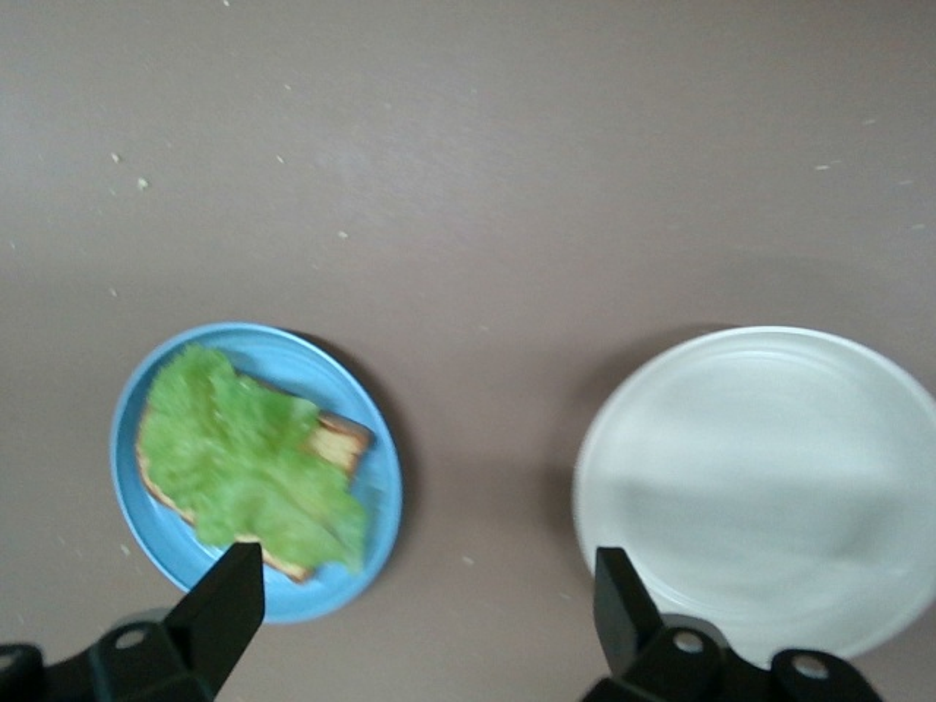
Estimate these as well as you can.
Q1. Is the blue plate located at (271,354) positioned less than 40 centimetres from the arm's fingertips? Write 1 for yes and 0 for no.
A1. 1

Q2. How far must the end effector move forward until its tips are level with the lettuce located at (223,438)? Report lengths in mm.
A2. 172

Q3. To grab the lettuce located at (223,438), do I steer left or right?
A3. left

